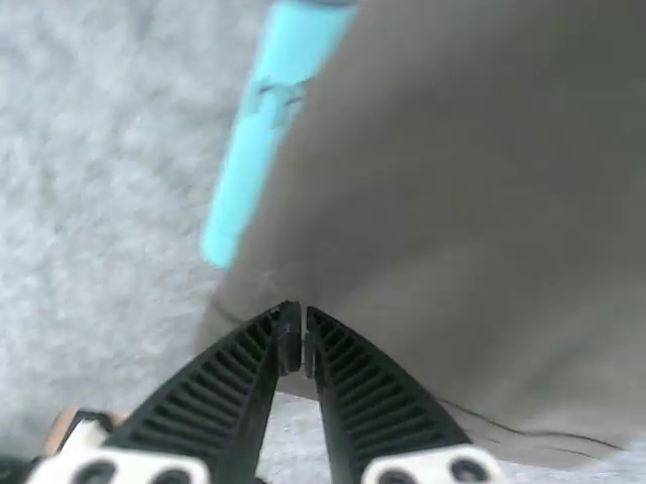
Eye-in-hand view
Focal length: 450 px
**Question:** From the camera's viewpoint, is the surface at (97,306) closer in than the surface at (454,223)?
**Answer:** No.

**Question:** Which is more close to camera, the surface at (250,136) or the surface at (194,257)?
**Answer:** The surface at (250,136).

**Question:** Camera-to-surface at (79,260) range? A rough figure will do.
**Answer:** 0.21 m.

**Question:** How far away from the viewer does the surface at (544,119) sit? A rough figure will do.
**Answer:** 0.14 m.

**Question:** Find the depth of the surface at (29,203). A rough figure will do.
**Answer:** 0.20 m.

